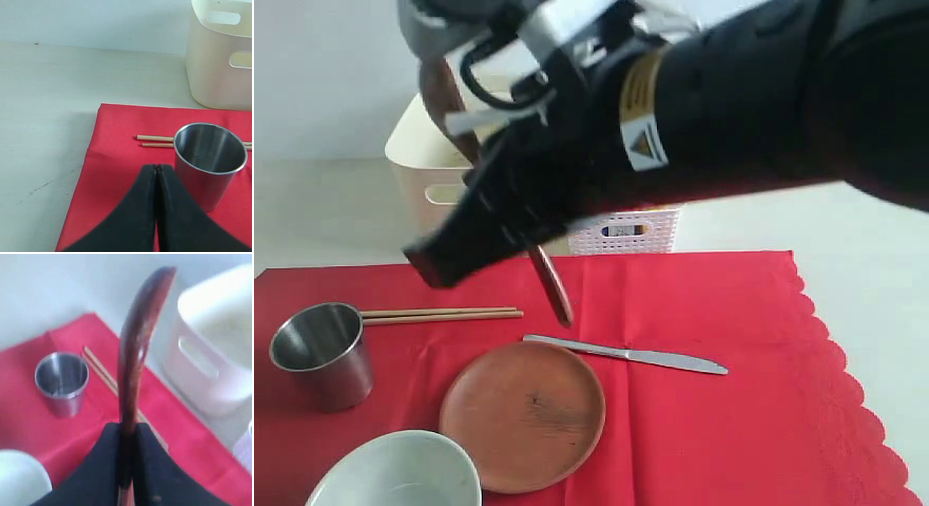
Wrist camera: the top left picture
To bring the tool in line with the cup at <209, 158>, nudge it right.
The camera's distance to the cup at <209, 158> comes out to 12.4 inches.
